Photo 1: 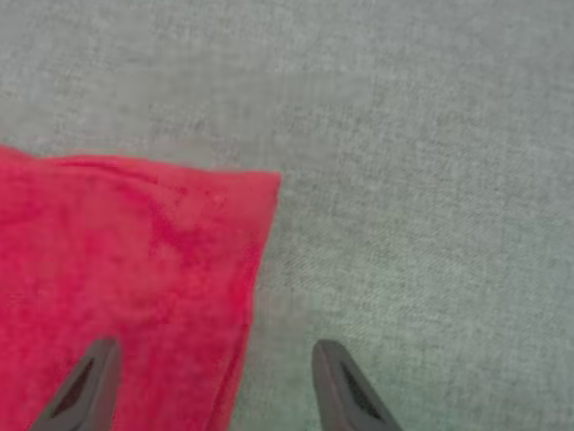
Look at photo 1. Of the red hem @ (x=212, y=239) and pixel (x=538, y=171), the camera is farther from pixel (x=538, y=171).
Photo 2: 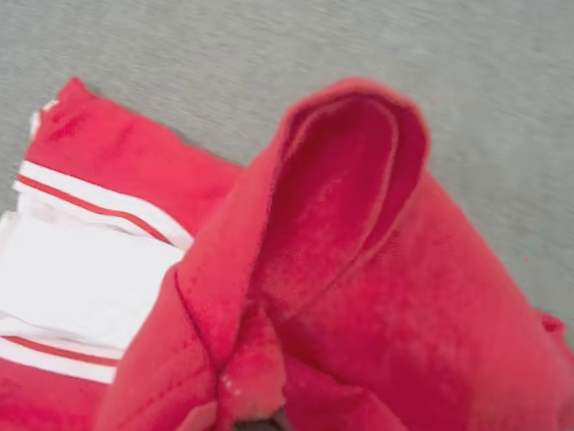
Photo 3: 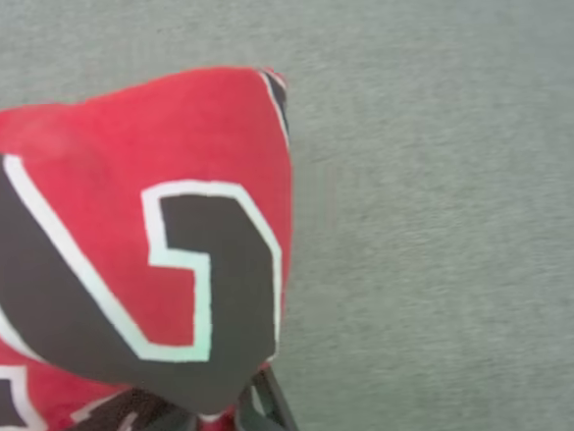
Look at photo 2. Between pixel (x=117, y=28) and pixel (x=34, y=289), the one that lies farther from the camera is pixel (x=117, y=28).
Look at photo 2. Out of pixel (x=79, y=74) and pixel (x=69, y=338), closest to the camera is pixel (x=69, y=338).
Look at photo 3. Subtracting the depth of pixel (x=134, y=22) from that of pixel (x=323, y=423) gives -56 mm.
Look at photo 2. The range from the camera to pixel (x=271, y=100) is 241 mm.
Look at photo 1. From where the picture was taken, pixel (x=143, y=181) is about 124 mm away.
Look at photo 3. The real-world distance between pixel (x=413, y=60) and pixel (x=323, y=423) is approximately 163 mm.
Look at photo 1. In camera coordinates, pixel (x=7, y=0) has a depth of 145 mm.
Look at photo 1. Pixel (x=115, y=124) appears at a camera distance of 136 mm.
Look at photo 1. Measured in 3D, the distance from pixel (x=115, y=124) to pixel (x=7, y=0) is 56 mm.
